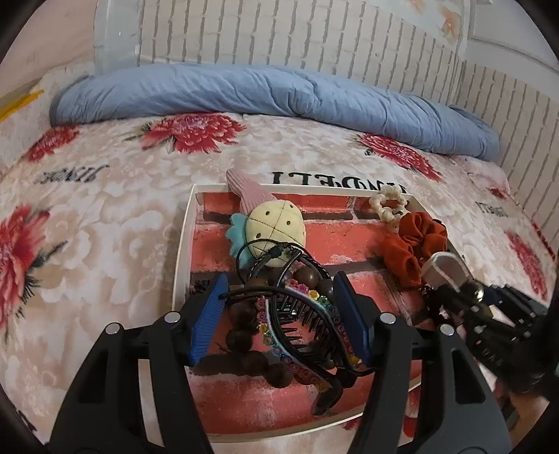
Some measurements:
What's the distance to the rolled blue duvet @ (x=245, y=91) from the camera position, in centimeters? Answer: ~52.6 cm
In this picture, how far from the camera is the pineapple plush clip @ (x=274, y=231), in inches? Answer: ~7.2 in
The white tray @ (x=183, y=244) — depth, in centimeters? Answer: ~17.2 cm
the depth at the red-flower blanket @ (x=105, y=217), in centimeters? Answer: ~21.2 cm
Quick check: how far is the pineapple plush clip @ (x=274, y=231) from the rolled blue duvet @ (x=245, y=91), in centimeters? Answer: ~51.9 cm
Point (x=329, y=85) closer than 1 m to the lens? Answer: yes
